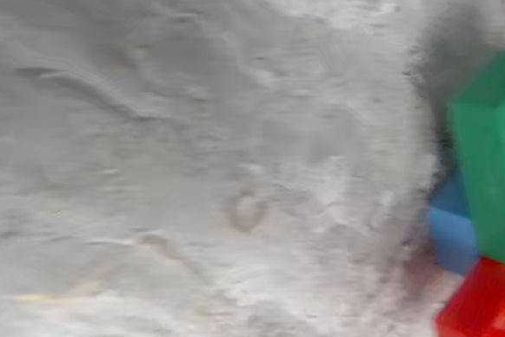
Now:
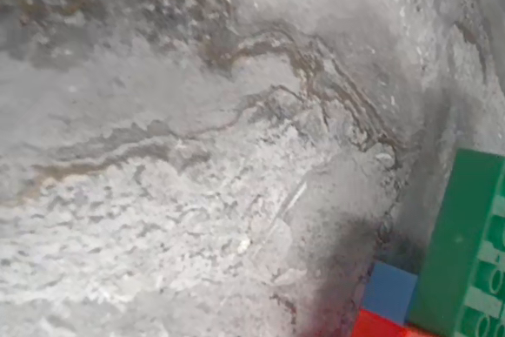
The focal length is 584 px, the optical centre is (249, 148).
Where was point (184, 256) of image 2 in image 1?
out of view
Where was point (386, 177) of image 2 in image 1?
out of view
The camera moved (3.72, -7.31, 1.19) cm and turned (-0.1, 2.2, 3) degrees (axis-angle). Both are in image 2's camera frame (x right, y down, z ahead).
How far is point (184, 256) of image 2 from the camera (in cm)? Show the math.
In image 1: out of view, so can't triangulate
Estimated depth ≈ 16.4 cm
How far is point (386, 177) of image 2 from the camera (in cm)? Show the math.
In image 1: out of view, so can't triangulate
Estimated depth ≈ 22.4 cm
